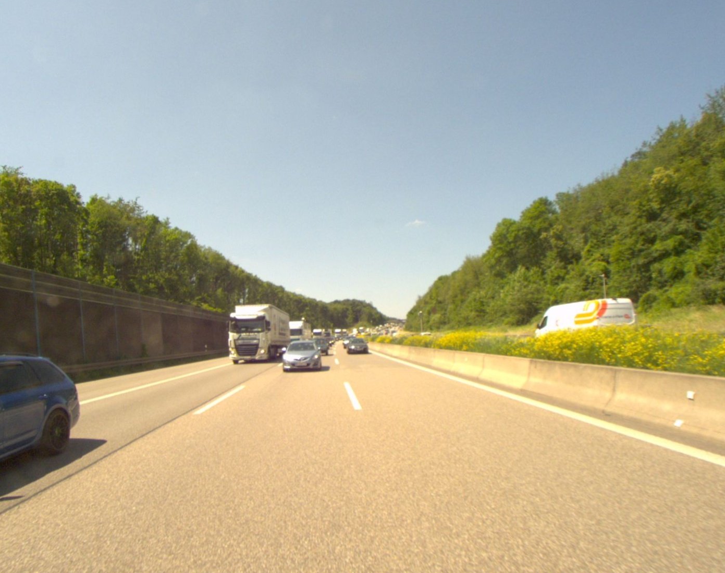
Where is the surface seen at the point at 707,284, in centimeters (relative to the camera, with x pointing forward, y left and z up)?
(4332, -2669, -29)

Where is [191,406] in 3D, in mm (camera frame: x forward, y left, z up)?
(11211, 4401, -3051)

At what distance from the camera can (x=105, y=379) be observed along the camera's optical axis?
2044 cm

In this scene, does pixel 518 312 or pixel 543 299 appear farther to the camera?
pixel 518 312

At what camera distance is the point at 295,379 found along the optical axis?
59.8 feet

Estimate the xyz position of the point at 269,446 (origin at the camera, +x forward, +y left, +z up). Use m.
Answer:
(6.99, 1.49, -2.48)

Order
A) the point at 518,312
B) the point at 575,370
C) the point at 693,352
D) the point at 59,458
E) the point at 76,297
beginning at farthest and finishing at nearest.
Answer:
1. the point at 518,312
2. the point at 76,297
3. the point at 575,370
4. the point at 693,352
5. the point at 59,458

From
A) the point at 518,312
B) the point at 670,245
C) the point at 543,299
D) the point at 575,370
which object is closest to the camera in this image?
the point at 575,370

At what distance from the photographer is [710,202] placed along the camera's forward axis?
55778 millimetres

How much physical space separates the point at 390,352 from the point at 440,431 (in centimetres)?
3048

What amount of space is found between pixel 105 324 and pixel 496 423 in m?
23.7

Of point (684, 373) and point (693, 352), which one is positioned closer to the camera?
point (684, 373)

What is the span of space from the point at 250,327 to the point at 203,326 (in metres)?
15.8

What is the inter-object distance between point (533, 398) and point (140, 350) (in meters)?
26.2

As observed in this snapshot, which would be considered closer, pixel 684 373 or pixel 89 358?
pixel 684 373

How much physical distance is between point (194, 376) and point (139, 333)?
11158 mm

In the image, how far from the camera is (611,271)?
225ft

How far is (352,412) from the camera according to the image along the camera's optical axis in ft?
32.9

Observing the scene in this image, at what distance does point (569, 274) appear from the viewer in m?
80.2

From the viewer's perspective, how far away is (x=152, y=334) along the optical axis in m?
32.1

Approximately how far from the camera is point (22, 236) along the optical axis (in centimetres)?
6340

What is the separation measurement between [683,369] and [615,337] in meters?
2.26

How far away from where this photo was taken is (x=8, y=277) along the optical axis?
1731 cm
